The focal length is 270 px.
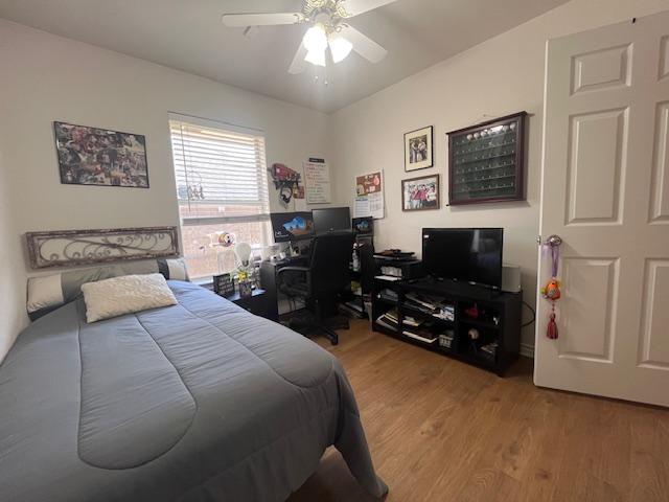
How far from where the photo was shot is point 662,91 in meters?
1.37

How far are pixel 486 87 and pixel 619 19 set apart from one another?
0.73m

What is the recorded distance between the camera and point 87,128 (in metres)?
1.98

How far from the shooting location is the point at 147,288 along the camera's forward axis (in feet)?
5.58

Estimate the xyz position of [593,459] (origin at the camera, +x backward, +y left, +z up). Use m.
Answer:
(-1.22, -1.16, -0.94)

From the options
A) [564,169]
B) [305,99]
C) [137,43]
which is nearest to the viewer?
[564,169]

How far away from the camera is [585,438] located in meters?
1.33

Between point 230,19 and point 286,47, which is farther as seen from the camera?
point 286,47

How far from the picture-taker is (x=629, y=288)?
1.50m

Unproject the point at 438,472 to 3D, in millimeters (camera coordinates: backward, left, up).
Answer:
(-1200, -460, -979)

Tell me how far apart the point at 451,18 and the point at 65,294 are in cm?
317

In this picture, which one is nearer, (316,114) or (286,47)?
(286,47)

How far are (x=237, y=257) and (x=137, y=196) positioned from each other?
0.97m

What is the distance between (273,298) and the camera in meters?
2.68

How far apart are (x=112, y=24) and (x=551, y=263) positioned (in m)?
3.20

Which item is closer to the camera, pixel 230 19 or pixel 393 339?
pixel 230 19

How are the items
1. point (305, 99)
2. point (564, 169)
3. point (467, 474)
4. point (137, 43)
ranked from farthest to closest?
point (305, 99), point (137, 43), point (564, 169), point (467, 474)

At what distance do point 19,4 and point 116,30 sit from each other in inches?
17.8

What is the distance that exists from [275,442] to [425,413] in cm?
110

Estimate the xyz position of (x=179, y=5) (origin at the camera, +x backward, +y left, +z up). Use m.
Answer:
(-1.65, 0.94, 1.49)

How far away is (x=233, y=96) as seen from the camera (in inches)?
106

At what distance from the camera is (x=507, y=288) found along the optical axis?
2012mm

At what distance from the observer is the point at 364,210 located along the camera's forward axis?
10.6ft
